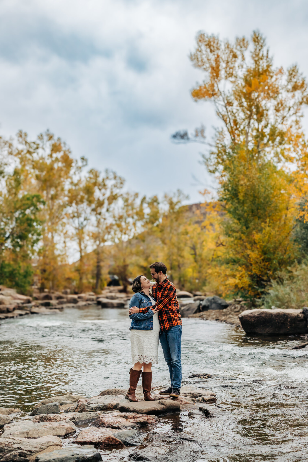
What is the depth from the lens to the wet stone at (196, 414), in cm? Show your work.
Edges: (187, 415), (204, 415)
Physical span across the view ≈ 23.2 cm
Span in pixels = 204 − 187 = 17 px
Focal length ≈ 390 px
Distance from the camera = focal length × physical span / span in pixels = 390 × 23.2 / 17 = 532.2 cm
